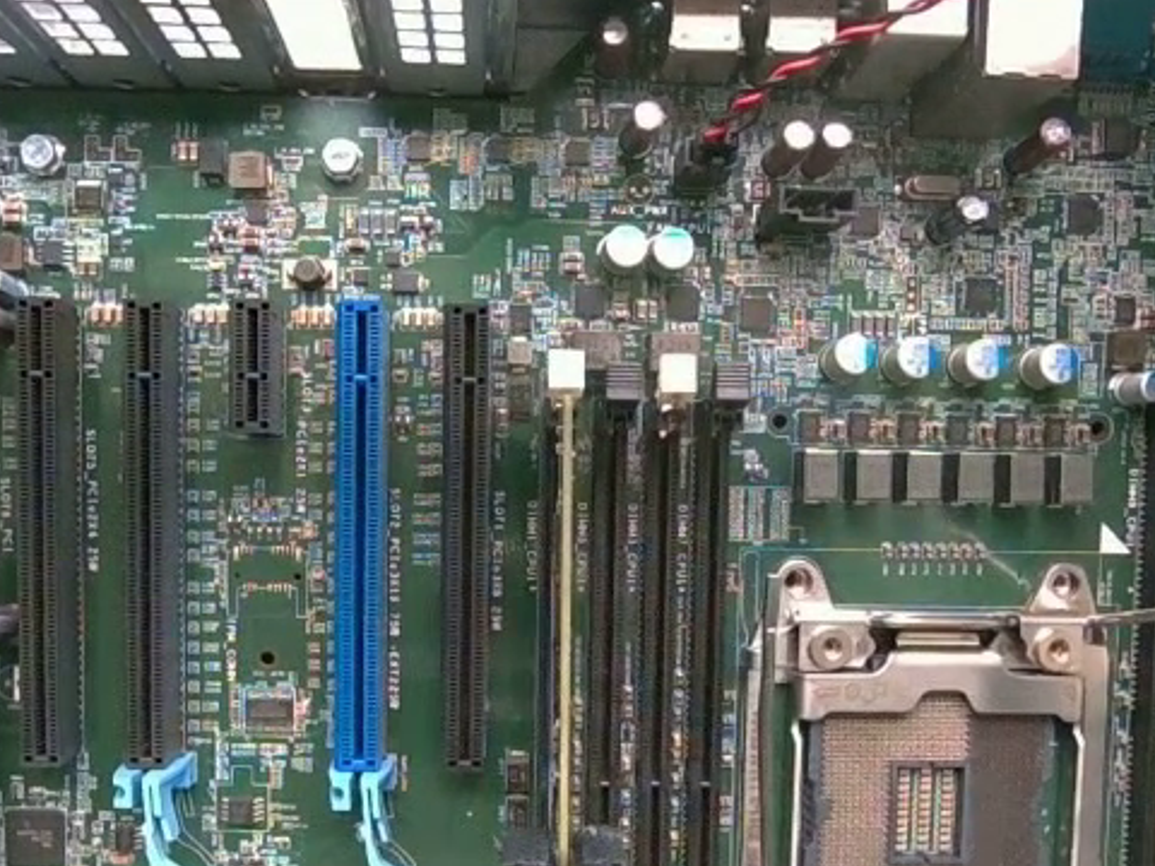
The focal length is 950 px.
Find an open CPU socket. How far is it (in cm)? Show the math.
Pixel: (930, 775)
Edges: (796, 791), (1104, 788)
Apparent span = √((1104 - 796)² + (791 - 788)²) = 308 px
True span ≈ 6.6 cm
Distance from the camera = focal length · true span / apparent span = 950 · 6.6 / 308 = 20.4 cm
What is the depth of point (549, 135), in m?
0.188
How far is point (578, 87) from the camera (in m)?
0.188
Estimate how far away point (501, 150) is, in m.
0.188
